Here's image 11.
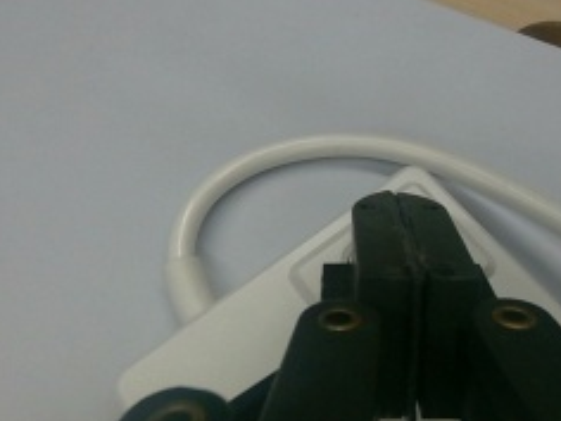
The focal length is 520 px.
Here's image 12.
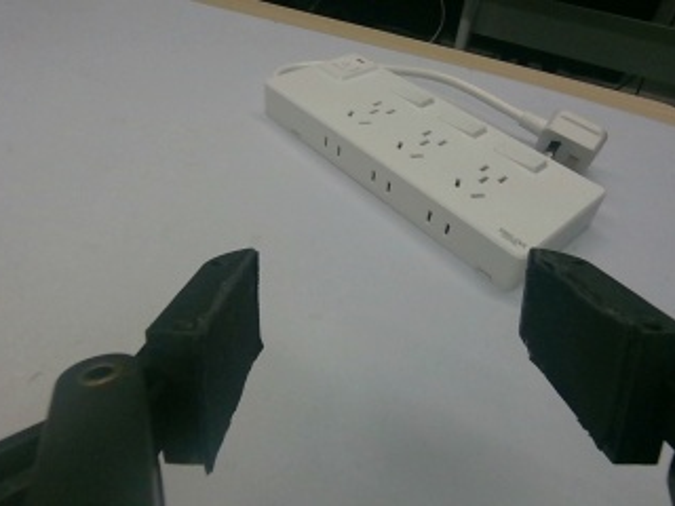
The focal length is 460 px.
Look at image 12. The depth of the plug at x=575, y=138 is 27.9 cm.
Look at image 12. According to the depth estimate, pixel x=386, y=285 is 22.7 cm from the camera.
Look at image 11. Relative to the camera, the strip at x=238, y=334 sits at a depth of 10.9 cm.
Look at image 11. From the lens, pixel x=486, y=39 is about 16.7 cm away.
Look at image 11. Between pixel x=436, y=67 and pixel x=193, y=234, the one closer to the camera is pixel x=193, y=234.
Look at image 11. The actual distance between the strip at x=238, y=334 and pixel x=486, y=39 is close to 12.9 cm.
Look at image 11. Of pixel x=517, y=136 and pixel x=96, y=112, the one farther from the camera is pixel x=96, y=112.
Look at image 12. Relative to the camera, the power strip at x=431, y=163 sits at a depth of 26.0 cm.
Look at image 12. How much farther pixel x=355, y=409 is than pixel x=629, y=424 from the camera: 11.2 cm.
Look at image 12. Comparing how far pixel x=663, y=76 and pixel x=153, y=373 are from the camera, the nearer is pixel x=153, y=373.
